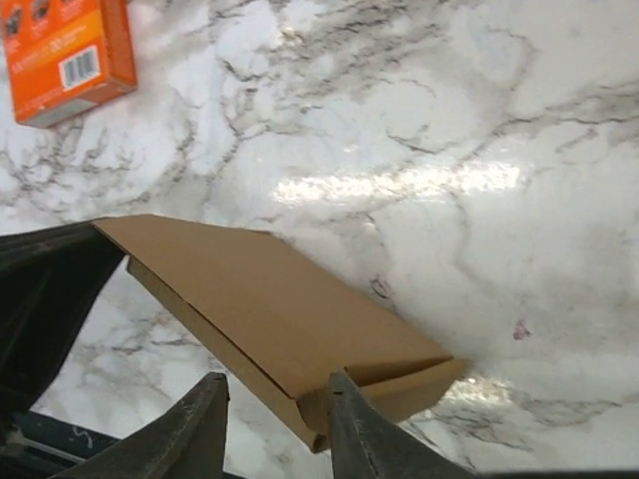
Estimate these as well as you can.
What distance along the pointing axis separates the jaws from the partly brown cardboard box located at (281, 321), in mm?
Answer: 40 millimetres.
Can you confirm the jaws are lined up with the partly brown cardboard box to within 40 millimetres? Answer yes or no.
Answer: Yes.
